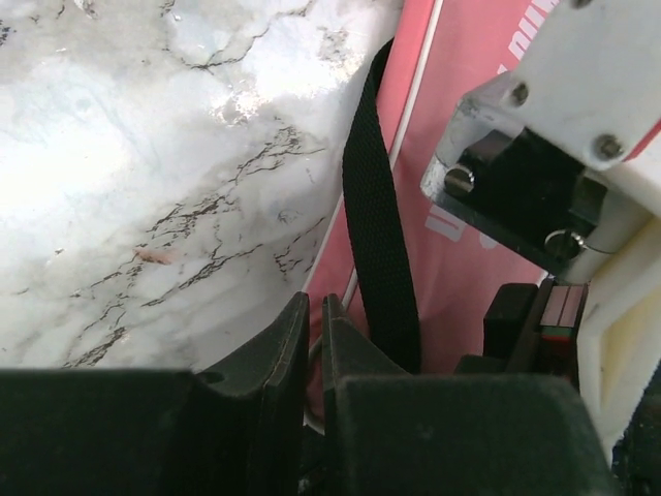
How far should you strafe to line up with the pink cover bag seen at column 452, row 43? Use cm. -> From here, 5.3 cm right.
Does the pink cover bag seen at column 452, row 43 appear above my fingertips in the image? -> Yes.
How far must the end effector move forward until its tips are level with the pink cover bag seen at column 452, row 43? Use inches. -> About 3.2 in.
